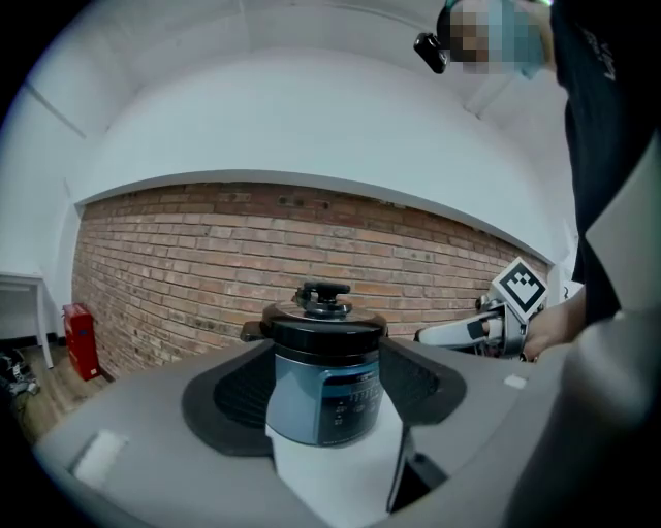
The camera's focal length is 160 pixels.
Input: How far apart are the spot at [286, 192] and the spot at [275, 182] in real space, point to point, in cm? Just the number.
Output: 7.5
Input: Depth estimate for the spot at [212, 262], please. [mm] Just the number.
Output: 585
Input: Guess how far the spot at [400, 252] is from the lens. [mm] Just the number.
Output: 697
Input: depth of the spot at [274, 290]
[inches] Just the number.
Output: 23.9
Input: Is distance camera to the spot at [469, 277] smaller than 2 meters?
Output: yes
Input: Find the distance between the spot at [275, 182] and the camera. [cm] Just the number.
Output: 59.8
